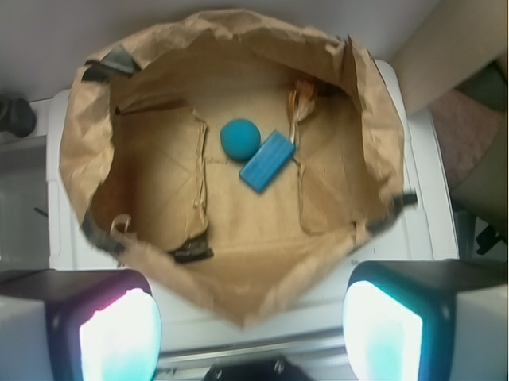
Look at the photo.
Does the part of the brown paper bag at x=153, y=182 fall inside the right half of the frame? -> no
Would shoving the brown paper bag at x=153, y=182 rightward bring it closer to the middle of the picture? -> yes
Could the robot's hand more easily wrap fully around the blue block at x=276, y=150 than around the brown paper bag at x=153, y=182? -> yes
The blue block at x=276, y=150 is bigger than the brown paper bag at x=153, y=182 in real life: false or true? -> false
